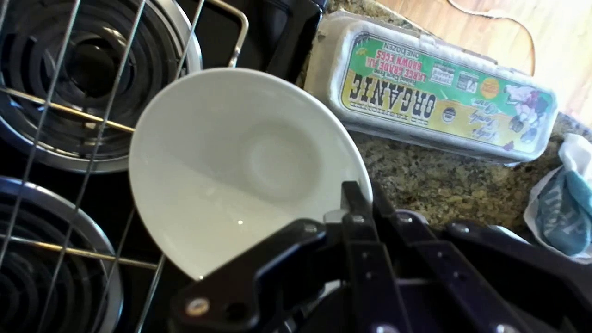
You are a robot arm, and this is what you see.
Looking at the picture, what's the actual width of the green-and-yellow label? No need to be exact.
~7 centimetres
In this picture, how far from the camera is the green-and-yellow label? No need to be exact.
~33 centimetres
Report the depth value at the bowl. No need to be exact.
~20 centimetres
From the bowl seen at (217, 171), how far is the green-and-yellow label seen at (444, 99)? No need to be exact.
~24 centimetres
The egg carton — depth? No need to be exact.
~30 centimetres
